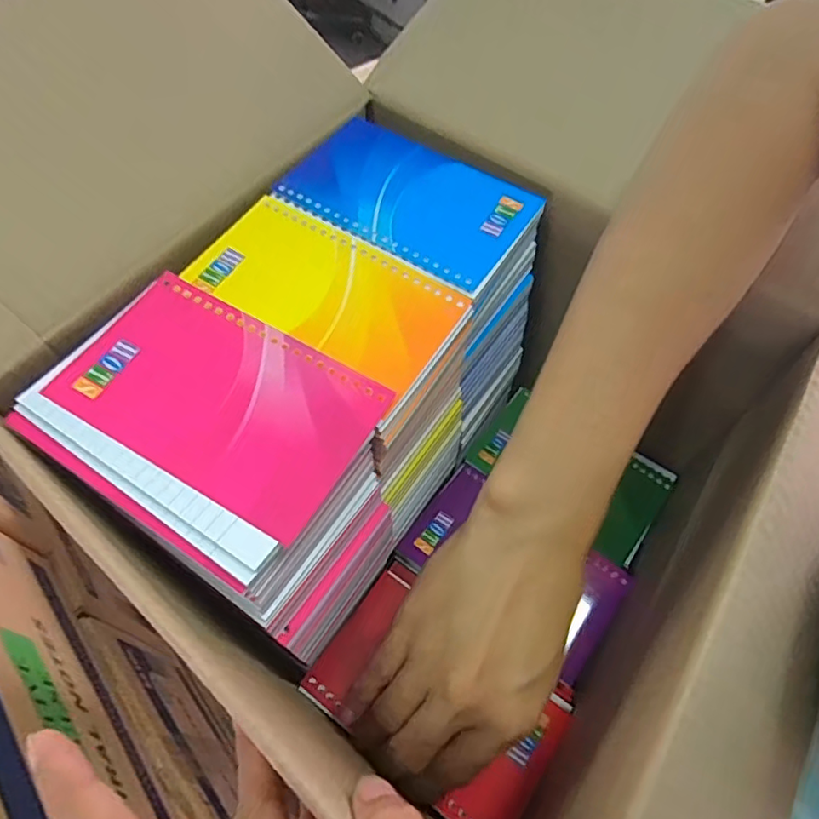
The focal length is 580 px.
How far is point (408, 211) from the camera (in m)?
0.312
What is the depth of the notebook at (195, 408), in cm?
24.8
